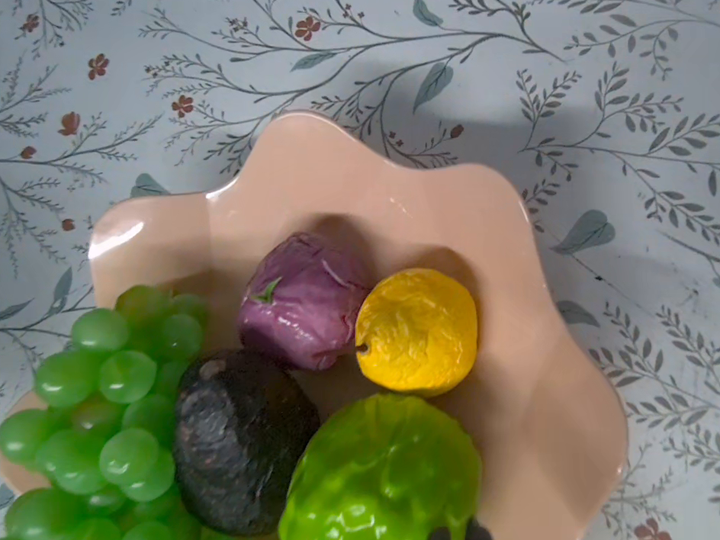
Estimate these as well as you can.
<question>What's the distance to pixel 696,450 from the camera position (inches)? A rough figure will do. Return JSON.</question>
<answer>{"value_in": 8}</answer>
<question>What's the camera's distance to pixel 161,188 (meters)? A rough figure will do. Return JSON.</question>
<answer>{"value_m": 0.34}</answer>
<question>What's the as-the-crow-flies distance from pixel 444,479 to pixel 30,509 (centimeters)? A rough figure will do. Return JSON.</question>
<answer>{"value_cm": 15}</answer>
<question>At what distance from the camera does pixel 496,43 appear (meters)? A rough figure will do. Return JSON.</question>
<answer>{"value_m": 0.28}</answer>
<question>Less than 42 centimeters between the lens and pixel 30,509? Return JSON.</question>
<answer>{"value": true}</answer>
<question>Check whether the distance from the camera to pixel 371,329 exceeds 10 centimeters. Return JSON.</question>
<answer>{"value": true}</answer>
